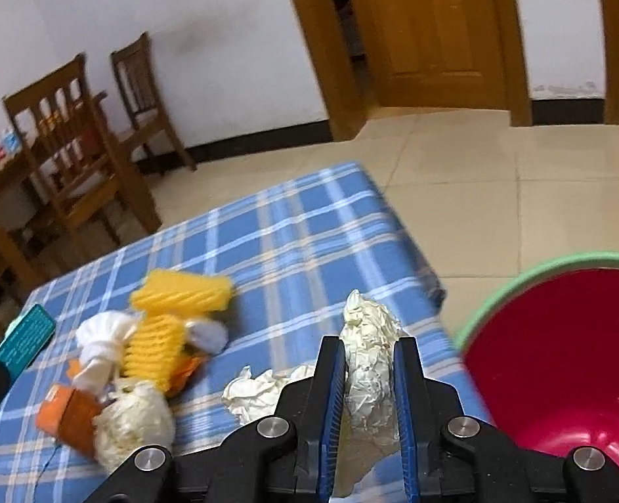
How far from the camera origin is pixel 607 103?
1.335 metres

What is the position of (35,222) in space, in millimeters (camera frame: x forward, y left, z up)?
(1503, 1229, 116)

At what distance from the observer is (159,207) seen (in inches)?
87.37

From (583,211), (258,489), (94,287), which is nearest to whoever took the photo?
(258,489)

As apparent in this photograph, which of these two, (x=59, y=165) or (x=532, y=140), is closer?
(x=59, y=165)

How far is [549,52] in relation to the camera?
52.36 inches

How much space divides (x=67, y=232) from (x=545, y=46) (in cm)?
208.0

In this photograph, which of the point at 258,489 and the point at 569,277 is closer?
the point at 258,489

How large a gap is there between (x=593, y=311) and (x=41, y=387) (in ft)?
1.856

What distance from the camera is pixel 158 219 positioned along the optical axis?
1931mm

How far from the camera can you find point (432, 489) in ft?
0.197

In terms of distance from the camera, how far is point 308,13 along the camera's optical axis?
65.35 inches

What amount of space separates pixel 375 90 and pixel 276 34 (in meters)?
0.709

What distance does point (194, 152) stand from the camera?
2.502 meters

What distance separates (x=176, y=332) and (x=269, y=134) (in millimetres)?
2052

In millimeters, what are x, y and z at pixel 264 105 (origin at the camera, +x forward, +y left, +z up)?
(2104, 259, 786)

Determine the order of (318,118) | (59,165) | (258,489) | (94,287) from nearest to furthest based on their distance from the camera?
(258,489) → (94,287) → (59,165) → (318,118)

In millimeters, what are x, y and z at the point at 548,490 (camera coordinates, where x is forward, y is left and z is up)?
(56, -42, -45)

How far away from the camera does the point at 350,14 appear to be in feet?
6.844

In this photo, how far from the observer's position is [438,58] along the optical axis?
183.8cm

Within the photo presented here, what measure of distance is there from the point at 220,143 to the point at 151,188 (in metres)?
0.594

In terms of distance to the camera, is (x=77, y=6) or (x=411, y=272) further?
(x=77, y=6)

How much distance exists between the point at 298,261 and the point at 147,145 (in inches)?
100.90
